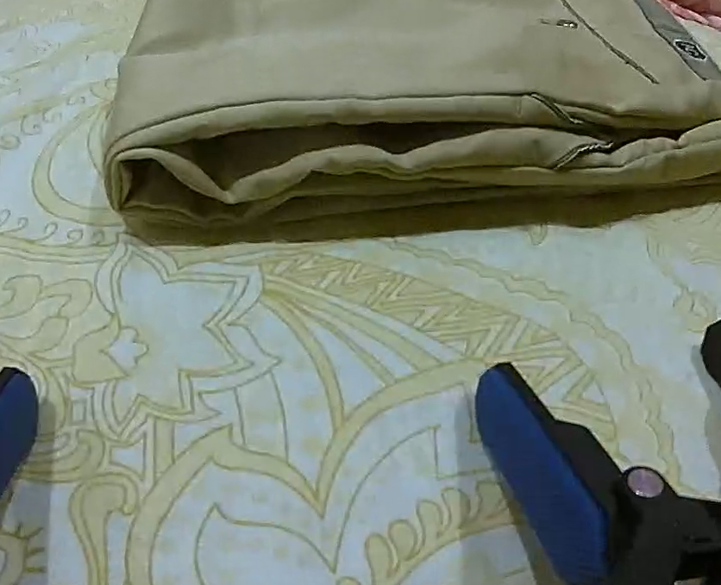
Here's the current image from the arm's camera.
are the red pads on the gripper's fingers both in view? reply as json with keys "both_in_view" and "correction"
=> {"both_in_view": true, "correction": "the pads are blue, not red"}
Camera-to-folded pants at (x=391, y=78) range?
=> 5.8 inches
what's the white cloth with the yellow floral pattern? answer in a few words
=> looks like a bedsheet
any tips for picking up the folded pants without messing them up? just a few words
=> grip all the layers together
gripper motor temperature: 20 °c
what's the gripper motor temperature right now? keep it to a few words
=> 20 °c
